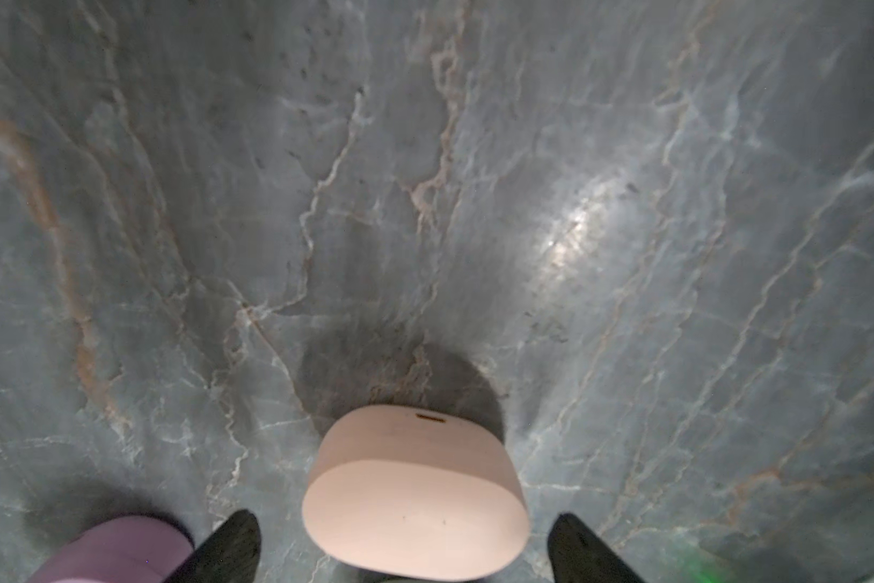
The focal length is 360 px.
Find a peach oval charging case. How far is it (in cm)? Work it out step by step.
Location: (412, 500)
Endpoints: (310, 474), (527, 513)
Apparent span = sqrt((527 - 310)^2 + (513 - 474)^2) = 220 px
Actual span: about 5.5 cm
Distance from the camera = focal length * actual span / apparent span = 360 * 5.5 / 220 = 9.0 cm
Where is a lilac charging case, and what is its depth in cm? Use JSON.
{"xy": [108, 569], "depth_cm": 11.1}
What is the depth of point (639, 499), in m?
0.12
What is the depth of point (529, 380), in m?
0.10
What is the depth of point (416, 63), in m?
0.07
